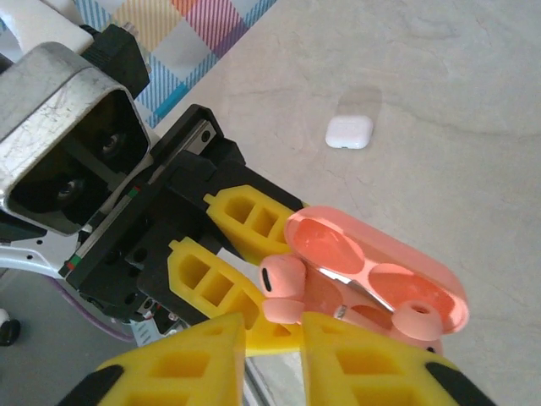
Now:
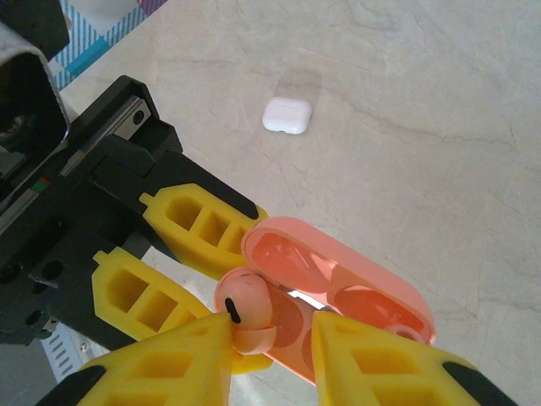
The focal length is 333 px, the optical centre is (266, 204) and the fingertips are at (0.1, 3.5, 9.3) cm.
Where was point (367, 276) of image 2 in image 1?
[400, 257]
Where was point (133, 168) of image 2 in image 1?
[198, 175]
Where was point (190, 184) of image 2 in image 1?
[244, 186]
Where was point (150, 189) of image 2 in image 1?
[212, 190]
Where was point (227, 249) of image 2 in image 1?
[276, 239]
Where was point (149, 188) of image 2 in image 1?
[211, 189]
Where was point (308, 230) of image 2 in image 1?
[343, 217]
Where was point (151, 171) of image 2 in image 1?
[213, 176]
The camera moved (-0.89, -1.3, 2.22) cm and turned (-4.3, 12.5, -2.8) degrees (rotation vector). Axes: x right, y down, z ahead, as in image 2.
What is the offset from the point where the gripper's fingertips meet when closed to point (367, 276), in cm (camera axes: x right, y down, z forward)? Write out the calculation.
Same point in image 1: (400, 257)
Lens distortion: small
Without the rotation = (400, 257) rotated by (4.3, -12.5, 2.8) degrees = (319, 234)
Parallax in x = 319 - 367 = -48 px
Pixels from centre = 319 - 266 = 53 px
Depth = (focal length * move right - pixels from centre * move ahead) / parallax = (333 * (-0.89) - 53 * 2.22) / (-48) = (-296.37 - 117.66) / (-48) = -414.03 / (-48) = 8.6 cm
Right of the camera = (x - centre x) * depth / focal length = (367 - 266) * 8.6 / 333 = 2.6 cm
Down from the camera = (y - centre y) * depth / focal length = (276 - 204) * 8.6 / 333 = 1.9 cm
Offset = (right, down, depth) - fingertips = (2.6, 1.9, 8.6) - (0.1, 3.5, 9.3) = (2.5, -1.6, -0.7) cm
Between the fingers? maybe
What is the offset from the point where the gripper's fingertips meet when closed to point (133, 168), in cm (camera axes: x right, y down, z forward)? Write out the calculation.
Same point in image 1: (198, 175)
Lens distortion: small
Without the rotation = (198, 175) rotated by (4.3, -12.5, 2.8) degrees = (119, 141)
Parallax in y = 141 - 168 = -27 px
Pixels from centre = 141 - 204 = -63 px
Depth = (focal length * move down - pixels from centre * move ahead) / parallax = (333 * (-1.3) - (-63) * 2.22) / (-27) = (-432.9 - (-139.86)) / (-27) = -293.04 / (-27) = 10.9 cm
Right of the camera = (x - centre x) * depth / focal length = (133 - 266) * 10.9 / 333 = -4.4 cm
Down from the camera = (y - centre y) * depth / focal length = (168 - 204) * 10.9 / 333 = -1.2 cm
Offset = (right, down, depth) - fingertips = (-4.4, -1.2, 10.9) - (0.1, 3.5, 9.3) = (-4.5, -4.7, 1.6) cm
Between the fingers? no
